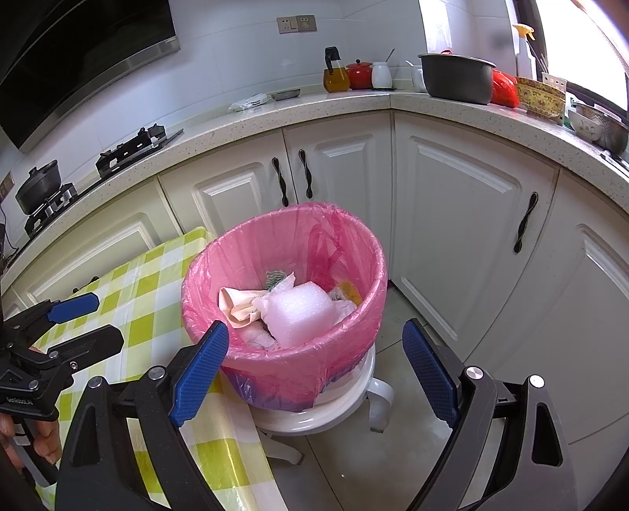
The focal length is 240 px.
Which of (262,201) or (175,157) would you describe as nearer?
(175,157)

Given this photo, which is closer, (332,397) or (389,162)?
(332,397)

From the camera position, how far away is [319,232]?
1.161ft

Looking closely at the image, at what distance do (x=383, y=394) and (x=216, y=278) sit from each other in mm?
333

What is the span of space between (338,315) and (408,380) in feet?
2.007

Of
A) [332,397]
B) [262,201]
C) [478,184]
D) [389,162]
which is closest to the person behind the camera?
[332,397]

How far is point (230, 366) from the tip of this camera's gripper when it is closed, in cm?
11.2

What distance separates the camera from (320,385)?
0.209m

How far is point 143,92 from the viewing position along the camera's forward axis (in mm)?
619

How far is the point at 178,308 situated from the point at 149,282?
12.6cm

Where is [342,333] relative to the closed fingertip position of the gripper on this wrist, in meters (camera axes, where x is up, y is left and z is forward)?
(-0.022, -0.020, 0.059)

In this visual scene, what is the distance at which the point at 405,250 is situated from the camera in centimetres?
77.9

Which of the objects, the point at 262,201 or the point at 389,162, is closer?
the point at 262,201

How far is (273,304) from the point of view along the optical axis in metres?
0.279

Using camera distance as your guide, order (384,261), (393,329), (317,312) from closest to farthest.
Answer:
1. (384,261)
2. (317,312)
3. (393,329)

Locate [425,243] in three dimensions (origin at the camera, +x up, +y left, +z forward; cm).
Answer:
(4.9, -31.8, 65.4)

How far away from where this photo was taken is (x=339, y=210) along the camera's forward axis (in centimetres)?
32.1

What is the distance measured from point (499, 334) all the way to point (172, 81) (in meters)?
1.396

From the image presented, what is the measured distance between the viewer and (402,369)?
76.6 centimetres

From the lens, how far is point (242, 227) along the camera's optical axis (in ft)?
1.126

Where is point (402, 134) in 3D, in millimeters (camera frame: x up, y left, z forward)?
(328, -225, 541)

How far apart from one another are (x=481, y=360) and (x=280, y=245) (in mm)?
639

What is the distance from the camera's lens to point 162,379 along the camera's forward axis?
65mm

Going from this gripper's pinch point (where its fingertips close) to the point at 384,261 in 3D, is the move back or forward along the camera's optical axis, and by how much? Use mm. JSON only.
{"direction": "forward", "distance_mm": 111}

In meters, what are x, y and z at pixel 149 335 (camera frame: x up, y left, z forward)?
(-0.115, 0.257, 0.297)

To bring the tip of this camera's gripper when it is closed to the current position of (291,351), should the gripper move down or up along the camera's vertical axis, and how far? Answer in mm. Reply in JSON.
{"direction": "down", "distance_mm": 35}
